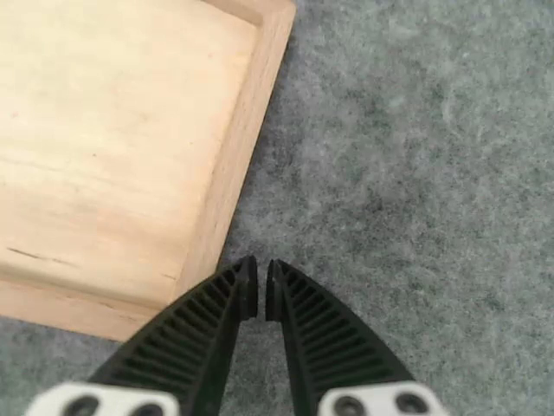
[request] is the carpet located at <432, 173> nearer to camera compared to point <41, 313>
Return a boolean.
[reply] false
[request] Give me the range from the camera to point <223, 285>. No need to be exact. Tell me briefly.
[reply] That's 11 cm.
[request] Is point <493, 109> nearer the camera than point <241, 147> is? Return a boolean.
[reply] false
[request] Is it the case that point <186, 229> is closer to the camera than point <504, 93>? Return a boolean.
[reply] true
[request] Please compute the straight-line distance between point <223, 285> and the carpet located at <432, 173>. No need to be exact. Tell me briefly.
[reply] Somewhere around 10 cm.
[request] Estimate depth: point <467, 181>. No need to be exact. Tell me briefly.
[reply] It's roughly 16 cm from the lens.
